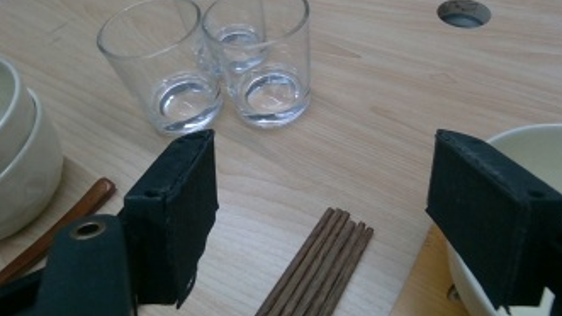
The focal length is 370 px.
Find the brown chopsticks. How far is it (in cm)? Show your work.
Pixel: (314, 276)
Edges: (287, 267), (337, 301)
Apparent size = √((337 - 287)² + (301 - 267)²) = 60 px
Actual size ≈ 3.4 cm
Distance from the camera = focal length · actual size / apparent size = 370 · 3.4 / 60 = 21.0 cm
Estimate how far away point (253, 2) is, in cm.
27.8
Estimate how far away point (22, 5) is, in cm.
47.4
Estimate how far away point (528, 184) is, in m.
0.07
